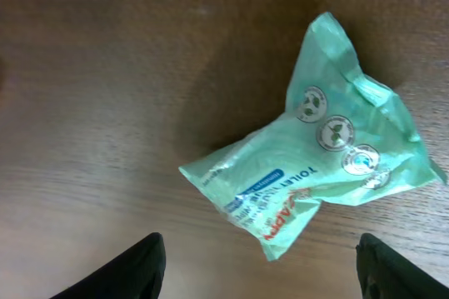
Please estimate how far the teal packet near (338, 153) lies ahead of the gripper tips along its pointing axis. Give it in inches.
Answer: Around 1.0 in forward.
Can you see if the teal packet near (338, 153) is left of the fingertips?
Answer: No
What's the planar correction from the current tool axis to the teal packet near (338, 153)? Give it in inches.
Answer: Shift 1.3 in right and 1.0 in up.
